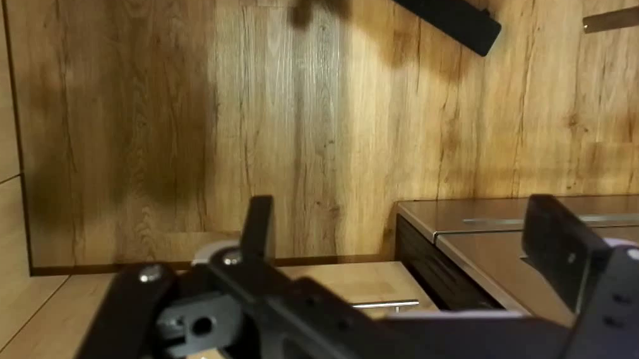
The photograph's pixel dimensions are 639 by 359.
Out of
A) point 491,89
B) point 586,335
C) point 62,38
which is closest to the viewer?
point 586,335

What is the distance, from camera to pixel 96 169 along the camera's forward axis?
1.03 m

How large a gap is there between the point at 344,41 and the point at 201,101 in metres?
0.35

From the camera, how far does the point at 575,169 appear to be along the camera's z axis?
3.794 feet

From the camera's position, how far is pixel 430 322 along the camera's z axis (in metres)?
0.10

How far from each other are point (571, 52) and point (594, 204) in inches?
14.38

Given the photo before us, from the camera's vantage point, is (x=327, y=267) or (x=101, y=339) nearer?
(x=101, y=339)

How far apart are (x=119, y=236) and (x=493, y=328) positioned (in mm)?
1096

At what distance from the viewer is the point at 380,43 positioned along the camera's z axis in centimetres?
105.4

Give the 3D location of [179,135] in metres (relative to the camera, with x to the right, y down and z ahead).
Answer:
(-0.315, -0.098, 1.038)

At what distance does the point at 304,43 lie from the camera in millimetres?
1035

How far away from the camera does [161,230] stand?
1.08 m

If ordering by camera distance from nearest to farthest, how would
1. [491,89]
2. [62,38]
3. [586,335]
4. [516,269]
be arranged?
[586,335]
[516,269]
[62,38]
[491,89]

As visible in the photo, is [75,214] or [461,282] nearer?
[461,282]

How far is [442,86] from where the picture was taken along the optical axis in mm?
1085

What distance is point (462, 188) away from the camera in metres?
1.13

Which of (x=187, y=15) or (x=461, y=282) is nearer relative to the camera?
(x=461, y=282)

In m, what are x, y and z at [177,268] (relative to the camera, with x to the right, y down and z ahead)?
(-0.334, 0.210, 1.094)

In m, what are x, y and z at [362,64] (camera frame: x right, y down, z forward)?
(0.099, -0.266, 1.057)

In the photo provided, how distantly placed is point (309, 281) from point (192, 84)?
0.99 metres

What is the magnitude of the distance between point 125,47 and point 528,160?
97.1 centimetres

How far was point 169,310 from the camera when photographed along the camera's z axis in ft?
0.33

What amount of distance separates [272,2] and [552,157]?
76.6 cm
